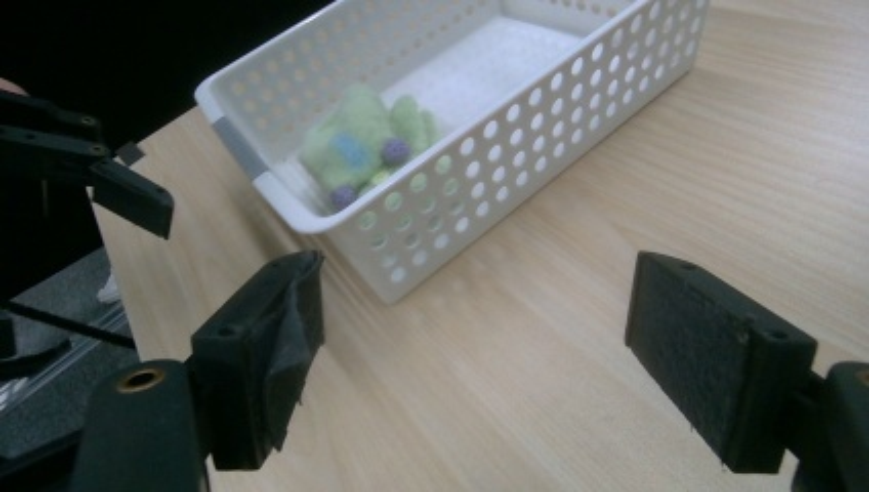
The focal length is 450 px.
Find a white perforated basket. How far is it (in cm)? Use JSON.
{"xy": [525, 97], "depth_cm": 21.6}
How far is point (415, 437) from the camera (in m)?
0.205
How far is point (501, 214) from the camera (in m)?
0.262
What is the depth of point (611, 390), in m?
0.195
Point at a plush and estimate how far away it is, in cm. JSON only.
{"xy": [365, 140], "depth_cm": 26.6}
